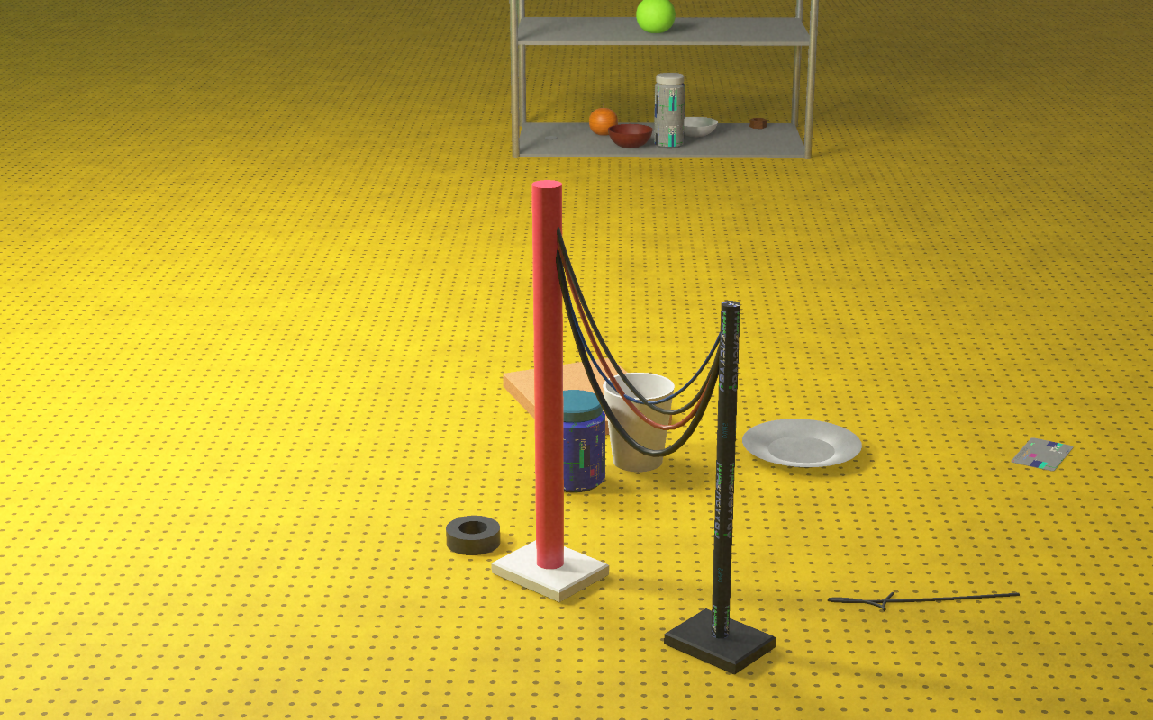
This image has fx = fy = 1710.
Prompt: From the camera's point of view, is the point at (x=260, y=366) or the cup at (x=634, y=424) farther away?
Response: point at (x=260, y=366)

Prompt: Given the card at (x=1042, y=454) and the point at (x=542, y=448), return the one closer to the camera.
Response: point at (x=542, y=448)

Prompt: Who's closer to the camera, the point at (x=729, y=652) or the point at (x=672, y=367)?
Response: point at (x=729, y=652)

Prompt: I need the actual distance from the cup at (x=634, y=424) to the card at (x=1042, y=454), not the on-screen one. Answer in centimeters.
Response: 52

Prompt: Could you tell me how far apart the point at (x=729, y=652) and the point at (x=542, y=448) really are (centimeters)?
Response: 29

